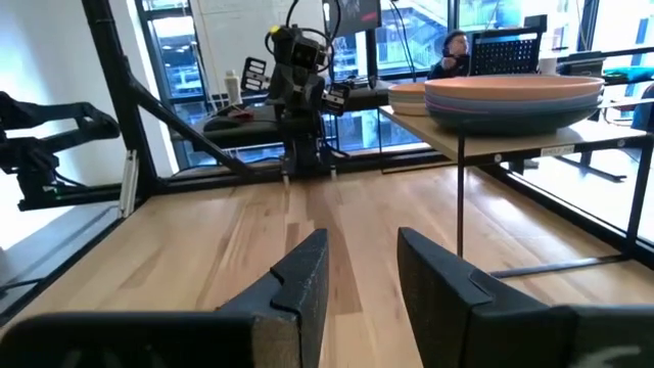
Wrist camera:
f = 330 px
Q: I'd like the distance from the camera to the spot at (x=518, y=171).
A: The camera is 62.5 centimeters from the spot at (x=518, y=171).
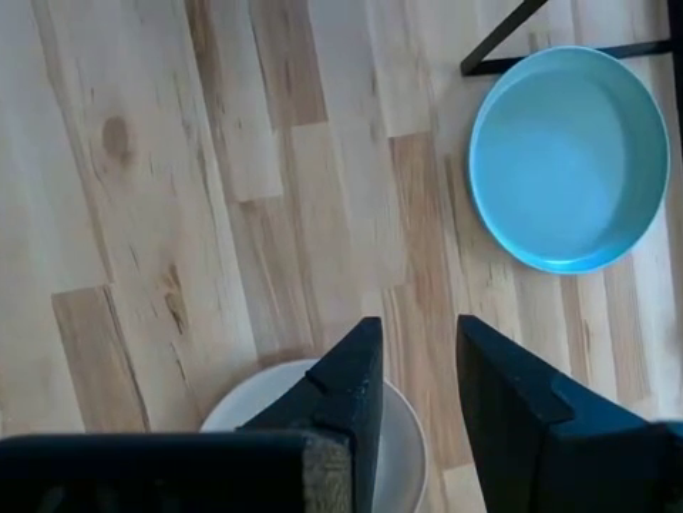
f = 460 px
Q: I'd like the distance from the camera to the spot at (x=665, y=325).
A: The camera is 41.3 centimeters from the spot at (x=665, y=325).
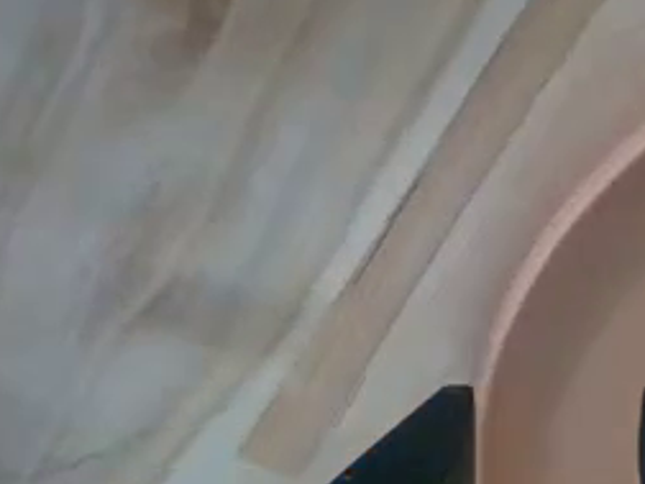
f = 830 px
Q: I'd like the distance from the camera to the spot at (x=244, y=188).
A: The camera is 17.2 centimeters from the spot at (x=244, y=188).
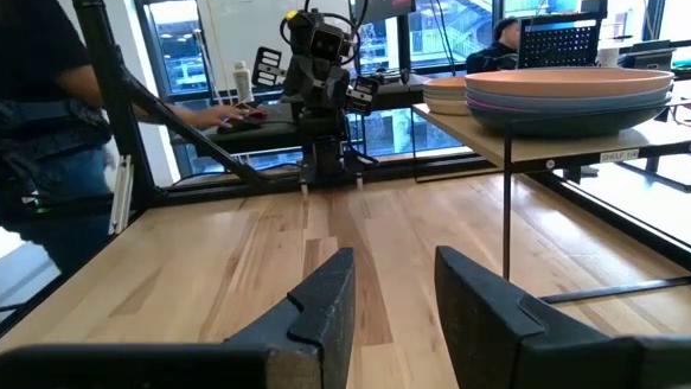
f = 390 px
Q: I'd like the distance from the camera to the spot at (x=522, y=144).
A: The camera is 35.7 centimeters from the spot at (x=522, y=144).
